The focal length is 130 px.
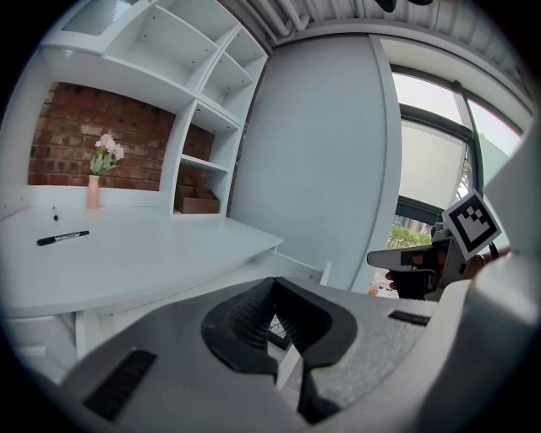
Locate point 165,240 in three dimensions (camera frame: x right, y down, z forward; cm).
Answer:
(-27.7, 6.7, 27.4)

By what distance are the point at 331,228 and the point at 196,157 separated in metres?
0.961

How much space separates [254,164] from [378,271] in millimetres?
1322

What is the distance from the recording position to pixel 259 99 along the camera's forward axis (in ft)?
3.139

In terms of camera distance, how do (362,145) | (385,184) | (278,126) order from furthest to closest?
1. (278,126)
2. (362,145)
3. (385,184)

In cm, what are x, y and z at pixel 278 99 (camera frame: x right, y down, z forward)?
(5.8, -97.8, 86.4)

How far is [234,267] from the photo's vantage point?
436 mm

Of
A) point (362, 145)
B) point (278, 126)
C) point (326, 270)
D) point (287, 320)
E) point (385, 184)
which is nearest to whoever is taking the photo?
point (287, 320)

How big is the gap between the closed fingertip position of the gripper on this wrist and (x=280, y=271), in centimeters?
39.3

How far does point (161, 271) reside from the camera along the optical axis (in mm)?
172

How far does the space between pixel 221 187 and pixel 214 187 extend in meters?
0.071

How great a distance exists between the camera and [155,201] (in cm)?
52.2

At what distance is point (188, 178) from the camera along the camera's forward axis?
724 millimetres

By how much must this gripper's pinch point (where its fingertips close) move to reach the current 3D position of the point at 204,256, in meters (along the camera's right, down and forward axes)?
(-0.164, 0.043, 0.158)

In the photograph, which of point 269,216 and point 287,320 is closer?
point 287,320

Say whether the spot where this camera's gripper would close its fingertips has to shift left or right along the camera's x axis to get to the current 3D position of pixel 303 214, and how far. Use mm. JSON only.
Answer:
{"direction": "right", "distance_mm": 196}

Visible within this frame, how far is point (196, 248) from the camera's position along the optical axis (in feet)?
0.953

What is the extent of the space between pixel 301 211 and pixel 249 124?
90.8 centimetres

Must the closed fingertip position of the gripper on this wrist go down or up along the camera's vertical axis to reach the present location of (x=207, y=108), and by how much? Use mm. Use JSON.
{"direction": "up", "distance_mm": 518}

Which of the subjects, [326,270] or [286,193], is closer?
[326,270]

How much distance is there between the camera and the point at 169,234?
1.018 ft

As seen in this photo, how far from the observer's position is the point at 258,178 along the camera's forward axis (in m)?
0.964

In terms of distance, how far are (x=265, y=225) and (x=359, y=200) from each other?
643 mm

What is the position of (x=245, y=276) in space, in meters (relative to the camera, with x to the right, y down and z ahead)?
(-0.091, 0.217, 0.415)

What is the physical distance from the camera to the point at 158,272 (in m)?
0.168

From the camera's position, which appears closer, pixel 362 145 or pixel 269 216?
pixel 362 145

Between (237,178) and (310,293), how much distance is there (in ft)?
3.657
